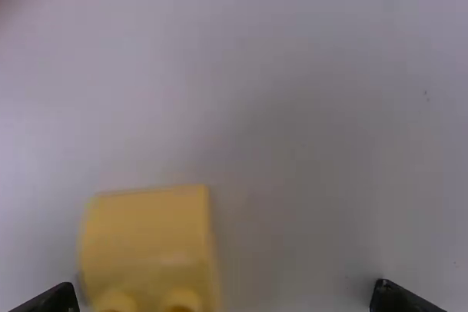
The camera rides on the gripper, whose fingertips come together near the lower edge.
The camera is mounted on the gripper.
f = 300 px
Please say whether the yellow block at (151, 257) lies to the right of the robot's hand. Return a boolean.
false
